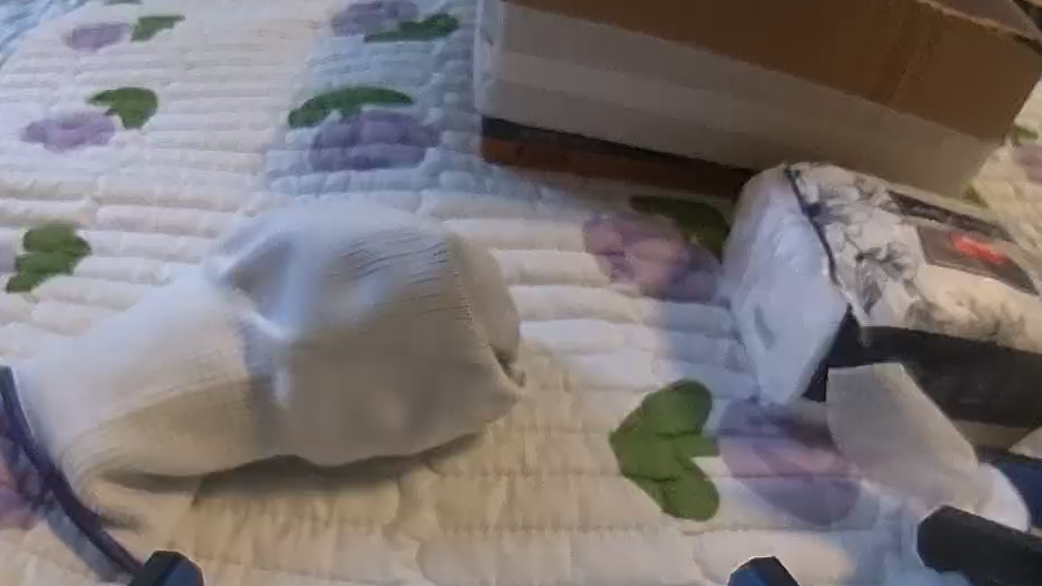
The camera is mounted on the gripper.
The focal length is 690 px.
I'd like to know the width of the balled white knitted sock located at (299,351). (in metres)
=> 0.056
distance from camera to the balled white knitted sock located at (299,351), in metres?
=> 0.136
